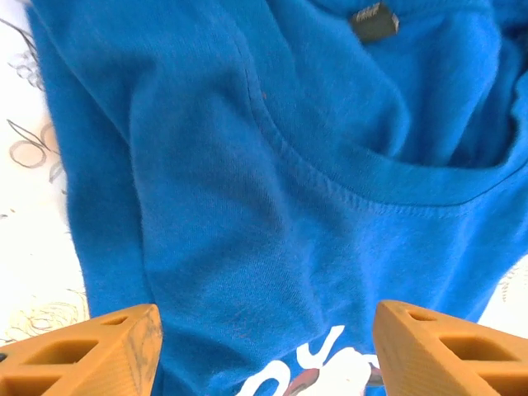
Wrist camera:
> Looking at a transparency of this image from the side where it reads correctly, is the small black label at [374, 22] to the right or left?
right
> Pushing the small black label at [374, 22] from its left side in the image, would it travel toward the middle or the edge of the photo?
the edge
